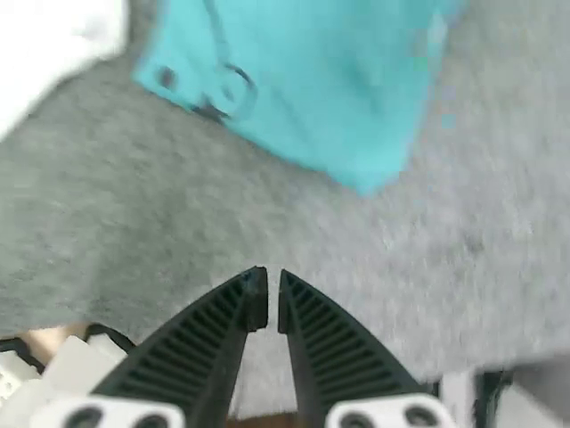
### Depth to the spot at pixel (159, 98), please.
around 23.2 centimetres

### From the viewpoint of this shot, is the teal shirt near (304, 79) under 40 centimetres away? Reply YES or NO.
YES

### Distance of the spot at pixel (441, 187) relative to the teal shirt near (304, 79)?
around 12.5 centimetres

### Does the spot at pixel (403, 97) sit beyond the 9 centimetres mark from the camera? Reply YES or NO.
YES

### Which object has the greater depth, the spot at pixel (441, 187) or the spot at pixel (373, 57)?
the spot at pixel (441, 187)

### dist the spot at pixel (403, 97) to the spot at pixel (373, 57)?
around 2.8 centimetres

